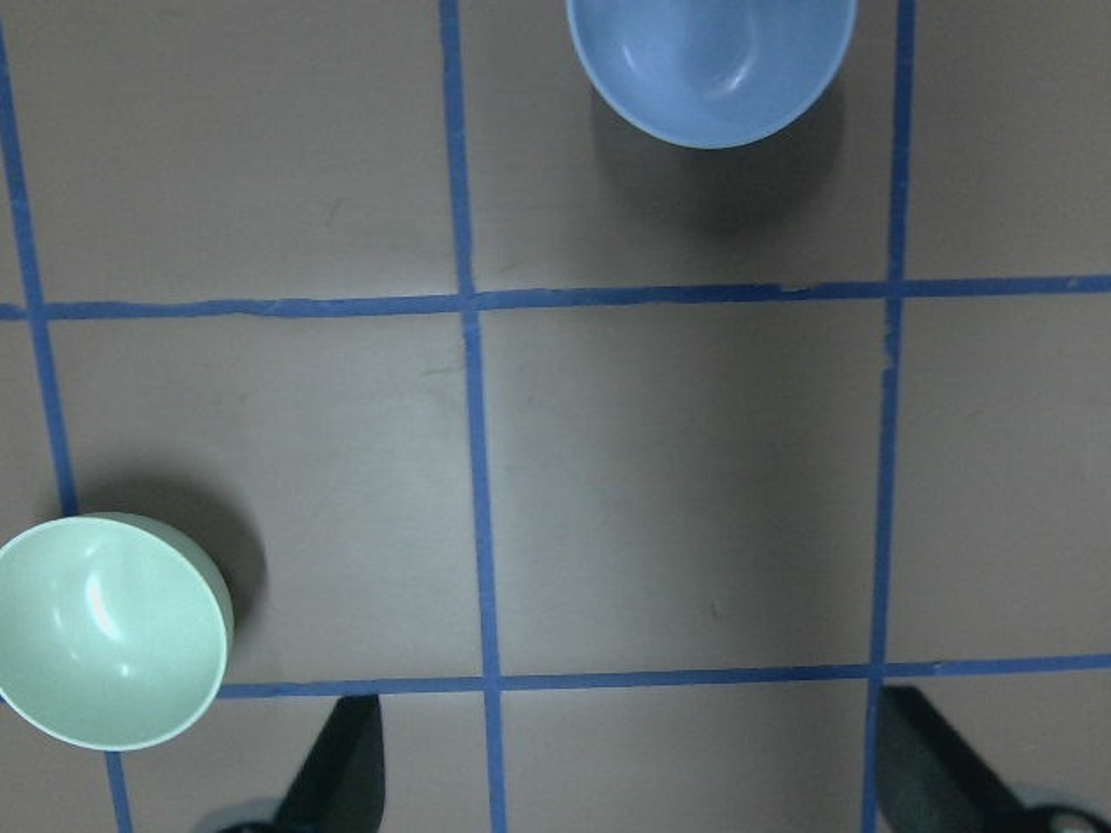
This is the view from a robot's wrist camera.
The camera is 45.9cm above the table.
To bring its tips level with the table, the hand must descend 31.5cm.
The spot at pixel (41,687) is 4.5cm above the table.
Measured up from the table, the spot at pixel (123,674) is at 2.2cm.
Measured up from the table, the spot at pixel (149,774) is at 0.0cm.
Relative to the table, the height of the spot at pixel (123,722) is 4.3cm.
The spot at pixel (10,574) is 4.4cm above the table.
